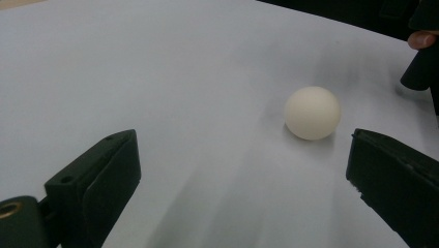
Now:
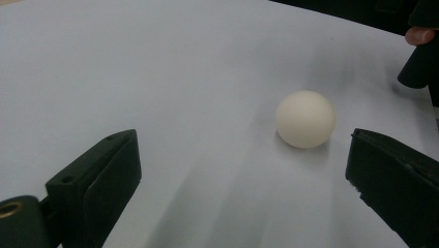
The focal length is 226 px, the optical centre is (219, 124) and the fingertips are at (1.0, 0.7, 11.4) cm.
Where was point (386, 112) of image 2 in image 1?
[389, 111]
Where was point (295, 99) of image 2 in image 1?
[303, 94]
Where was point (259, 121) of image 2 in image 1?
[267, 116]
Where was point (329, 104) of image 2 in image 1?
[335, 99]
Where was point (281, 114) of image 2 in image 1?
[289, 108]
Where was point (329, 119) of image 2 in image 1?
[336, 112]
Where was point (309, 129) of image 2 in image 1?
[316, 121]
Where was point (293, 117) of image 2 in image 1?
[301, 110]
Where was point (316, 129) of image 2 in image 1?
[322, 121]
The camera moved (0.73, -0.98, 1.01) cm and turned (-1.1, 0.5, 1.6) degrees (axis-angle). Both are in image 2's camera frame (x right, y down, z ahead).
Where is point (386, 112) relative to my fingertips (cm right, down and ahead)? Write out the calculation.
Match in image 1: (389, 111)
Lens distortion: small
Corrected for the turn = (389, 111) rotated by (1.1, -0.5, -1.6) degrees = (386, 102)
Shift in y = 102 - 112 = -10 px
Pixels from centre = 102 - 124 = -22 px
Depth = (focal length × move down - pixels from centre × move ahead) / shift = (226 × (-0.98) - (-22) × 1.01) / (-10) = (-221.48 - (-22.22)) / (-10) = -199.26 / (-10) = 19.9 cm
Right of the camera ≈ 14.9 cm
Down from the camera ≈ -1.1 cm
Offset = (right, down, depth) - fingertips = (14.9, -1.1, 19.9) - (1.0, 0.7, 11.4) = (13.9, -1.8, 8.5) cm
Between the fingers? no
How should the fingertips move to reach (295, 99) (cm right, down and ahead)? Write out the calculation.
Match in image 1: (303, 94)
Lens distortion: small
Corrected for the turn = (303, 94) rotated by (1.1, -0.5, -1.6) degrees = (300, 87)
Shift in y = 87 - 99 = -12 px
Pixels from centre = 87 - 124 = -37 px
Depth = (focal length × move down - pixels from centre × move ahead) / shift = (226 × (-0.98) - (-37) × 1.01) / (-12) = (-221.48 - (-37.37)) / (-12) = -184.11 / (-12) = 15.3 cm
Right of the camera = (x - centre x) × depth / focal length = (295 - 219) × 15.3 / 226 = 5.1 cm
Down from the camera = (y - centre y) × depth / focal length = (99 - 124) × 15.3 / 226 = -1.7 cm
Offset = (right, down, depth) - fingertips = (5.1, -1.7, 15.3) - (1.0, 0.7, 11.4) = (4.1, -2.4, 3.9) cm
Between the fingers? no
